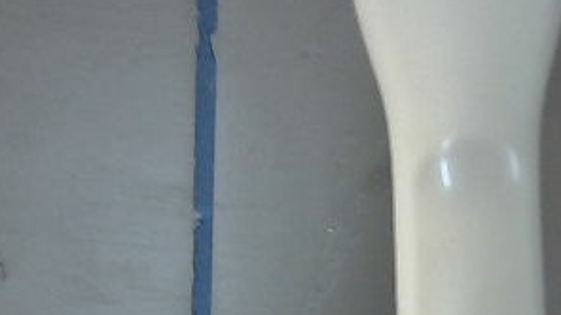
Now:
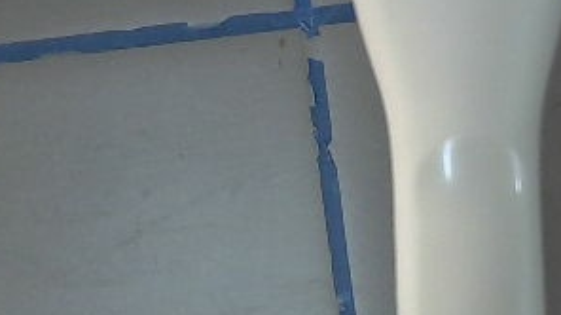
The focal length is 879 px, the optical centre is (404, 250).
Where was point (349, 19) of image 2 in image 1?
out of view
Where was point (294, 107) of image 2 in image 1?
out of view
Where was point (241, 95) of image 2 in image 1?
out of view
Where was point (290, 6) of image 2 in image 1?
out of view
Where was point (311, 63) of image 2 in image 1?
out of view
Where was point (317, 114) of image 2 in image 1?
out of view
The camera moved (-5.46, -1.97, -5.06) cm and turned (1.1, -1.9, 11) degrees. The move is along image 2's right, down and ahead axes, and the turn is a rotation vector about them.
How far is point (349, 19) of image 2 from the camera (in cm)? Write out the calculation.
Same point in image 1: out of view, so can't triangulate
Depth ≈ 46.7 cm
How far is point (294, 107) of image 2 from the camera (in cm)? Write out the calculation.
Same point in image 1: out of view, so can't triangulate
Depth ≈ 47.6 cm
